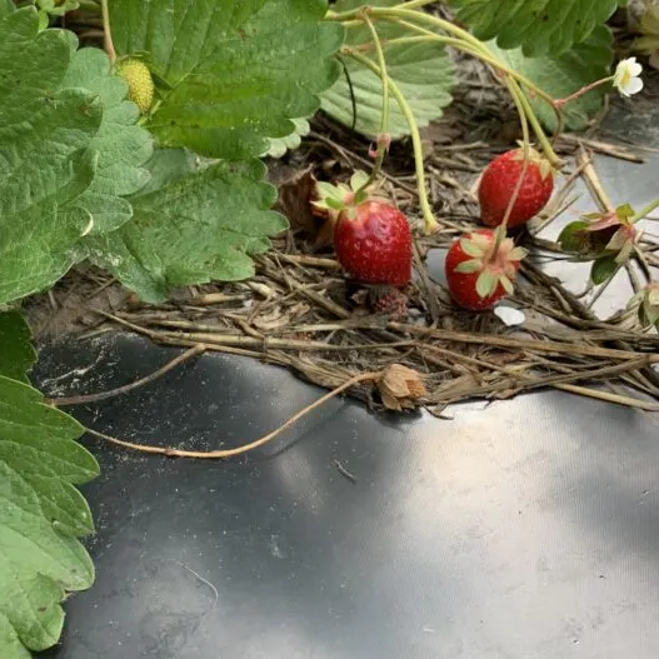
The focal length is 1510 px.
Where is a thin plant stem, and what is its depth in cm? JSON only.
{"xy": [243, 447], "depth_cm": 34.6}
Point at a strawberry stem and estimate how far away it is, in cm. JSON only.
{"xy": [412, 134], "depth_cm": 42.2}
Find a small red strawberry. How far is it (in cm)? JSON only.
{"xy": [370, 234], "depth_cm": 38.0}
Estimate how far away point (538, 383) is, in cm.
36.7
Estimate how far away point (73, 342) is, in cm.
37.4
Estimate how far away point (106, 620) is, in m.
0.310
